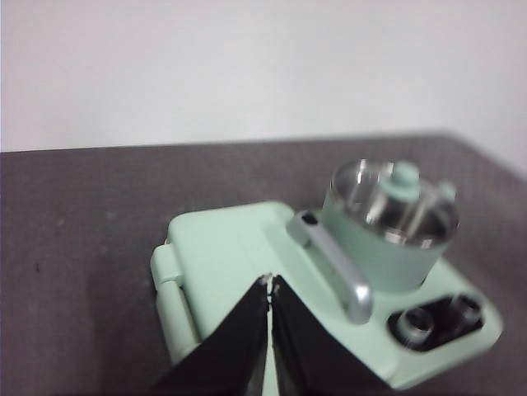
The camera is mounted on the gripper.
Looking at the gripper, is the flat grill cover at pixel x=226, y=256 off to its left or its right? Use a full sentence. To bring the tool in line with the flat grill cover at pixel x=226, y=256, nudge it left.
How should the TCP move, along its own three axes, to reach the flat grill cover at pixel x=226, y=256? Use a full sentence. In the gripper's own frame, the offset from the fingertips to the flat grill cover at pixel x=226, y=256 is 48 mm to the left, 133 mm down and 256 mm forward.
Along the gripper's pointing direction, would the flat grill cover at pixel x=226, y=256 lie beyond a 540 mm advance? No.
